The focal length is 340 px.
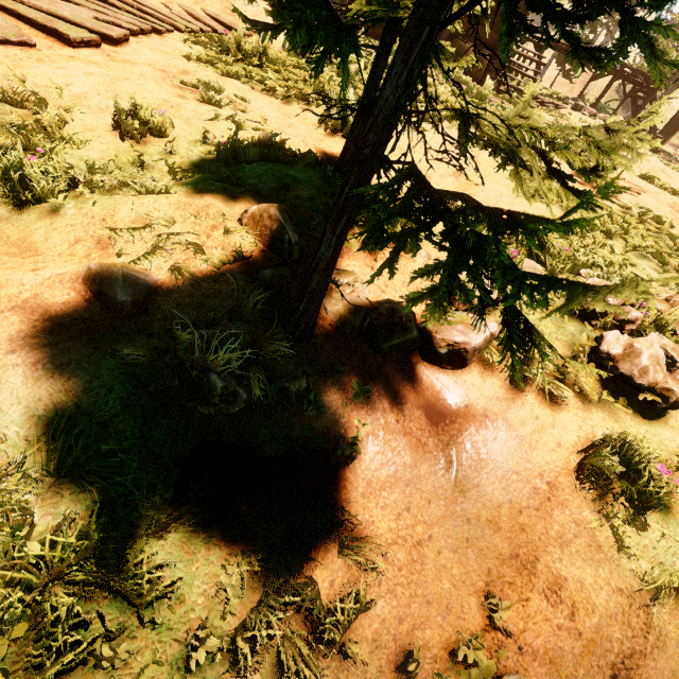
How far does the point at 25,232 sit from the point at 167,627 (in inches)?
98.9

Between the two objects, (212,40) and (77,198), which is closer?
(77,198)

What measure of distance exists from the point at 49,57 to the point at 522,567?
5.80m

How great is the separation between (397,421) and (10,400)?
1.91m

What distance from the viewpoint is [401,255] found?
2.86m

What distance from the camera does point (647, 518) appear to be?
2184 millimetres

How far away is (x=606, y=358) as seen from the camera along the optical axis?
8.88ft

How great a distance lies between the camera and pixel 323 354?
204cm

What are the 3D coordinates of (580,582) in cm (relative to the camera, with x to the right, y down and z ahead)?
(139, 140, 196)

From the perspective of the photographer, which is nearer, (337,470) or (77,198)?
(337,470)

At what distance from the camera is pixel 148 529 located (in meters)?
1.40

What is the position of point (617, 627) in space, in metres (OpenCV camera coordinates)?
(1.58, 1.63, 1.92)

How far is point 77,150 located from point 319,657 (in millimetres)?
3864

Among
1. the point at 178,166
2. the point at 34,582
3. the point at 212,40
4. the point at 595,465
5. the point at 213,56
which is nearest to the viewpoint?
the point at 34,582

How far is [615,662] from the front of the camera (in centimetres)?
191

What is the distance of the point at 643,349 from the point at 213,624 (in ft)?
10.8

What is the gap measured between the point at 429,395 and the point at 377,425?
0.53 metres

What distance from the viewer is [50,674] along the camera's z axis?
1137 mm

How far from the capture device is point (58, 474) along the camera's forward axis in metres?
1.38

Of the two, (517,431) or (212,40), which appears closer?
(517,431)

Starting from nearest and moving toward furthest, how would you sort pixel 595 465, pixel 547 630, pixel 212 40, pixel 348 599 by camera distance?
1. pixel 348 599
2. pixel 547 630
3. pixel 595 465
4. pixel 212 40

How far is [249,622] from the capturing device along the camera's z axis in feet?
4.80

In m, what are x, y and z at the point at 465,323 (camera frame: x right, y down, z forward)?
(0.95, -0.12, 2.55)
